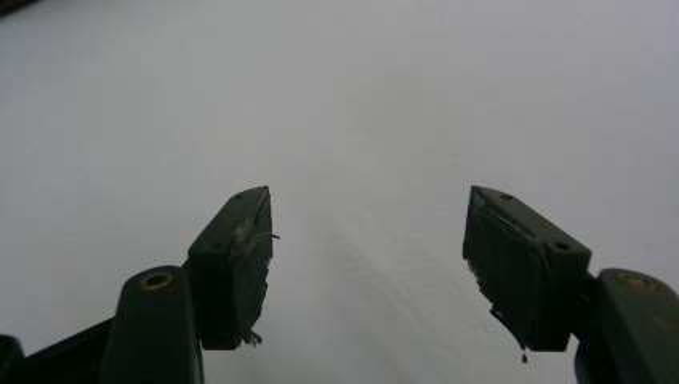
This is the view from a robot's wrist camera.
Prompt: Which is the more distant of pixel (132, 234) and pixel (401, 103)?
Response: pixel (401, 103)

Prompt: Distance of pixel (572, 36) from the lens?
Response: 223 millimetres

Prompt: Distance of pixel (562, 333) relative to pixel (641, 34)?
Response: 249 millimetres

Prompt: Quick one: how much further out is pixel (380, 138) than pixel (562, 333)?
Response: 123 millimetres

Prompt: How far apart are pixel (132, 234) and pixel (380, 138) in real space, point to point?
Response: 140 millimetres

